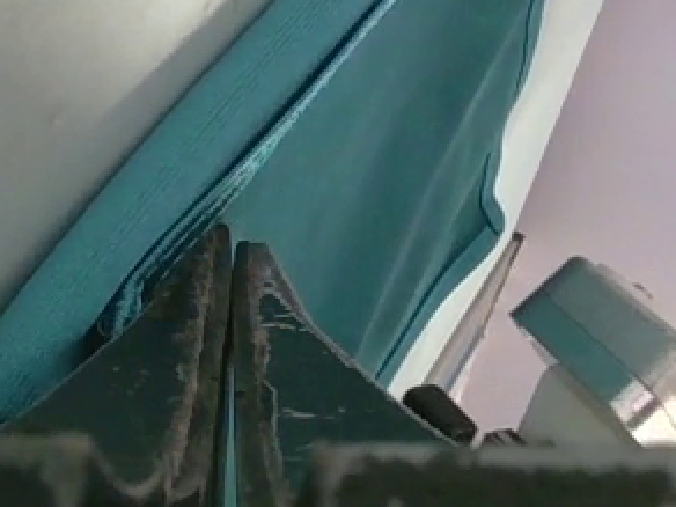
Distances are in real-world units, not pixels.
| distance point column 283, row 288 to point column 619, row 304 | 0.14 metres |
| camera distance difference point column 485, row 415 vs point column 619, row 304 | 0.60 metres |
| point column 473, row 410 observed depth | 0.84 metres |
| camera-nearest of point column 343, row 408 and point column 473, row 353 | point column 343, row 408 |
